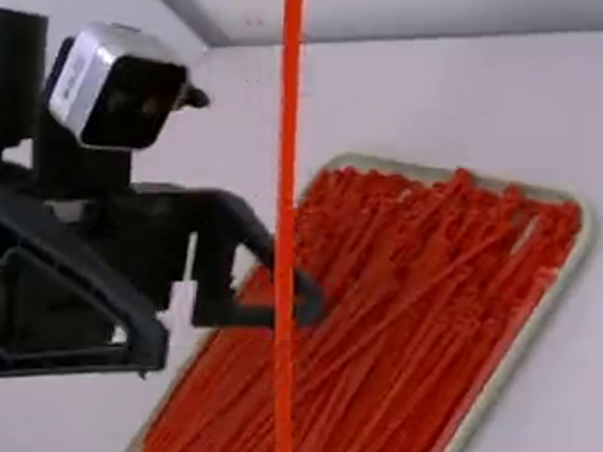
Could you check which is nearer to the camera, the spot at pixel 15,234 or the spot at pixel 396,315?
spot at pixel 15,234
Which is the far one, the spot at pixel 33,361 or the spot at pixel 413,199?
spot at pixel 413,199
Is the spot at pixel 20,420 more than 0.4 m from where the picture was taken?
Yes.
